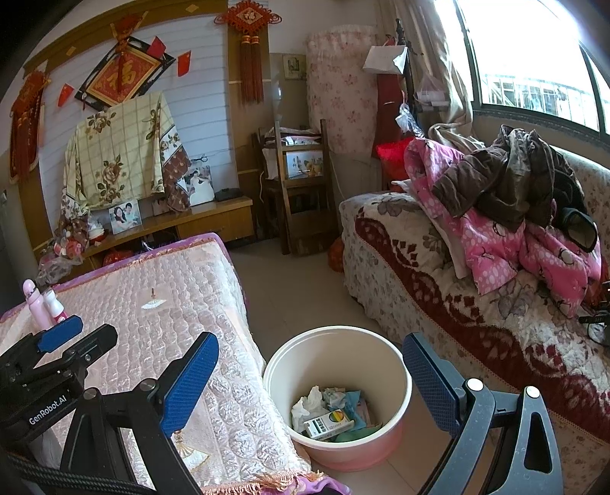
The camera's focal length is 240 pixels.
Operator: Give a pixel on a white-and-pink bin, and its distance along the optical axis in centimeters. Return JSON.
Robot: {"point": [397, 385], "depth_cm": 39.4}
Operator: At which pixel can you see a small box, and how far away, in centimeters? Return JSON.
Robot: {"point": [330, 423], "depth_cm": 43.3}
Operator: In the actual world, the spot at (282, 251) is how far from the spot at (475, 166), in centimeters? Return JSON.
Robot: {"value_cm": 132.6}
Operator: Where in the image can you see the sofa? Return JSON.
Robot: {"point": [439, 274]}
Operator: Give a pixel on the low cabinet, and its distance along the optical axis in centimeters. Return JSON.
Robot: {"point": [183, 225], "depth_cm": 137.7}
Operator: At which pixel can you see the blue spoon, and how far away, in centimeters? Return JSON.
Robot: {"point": null, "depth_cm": null}
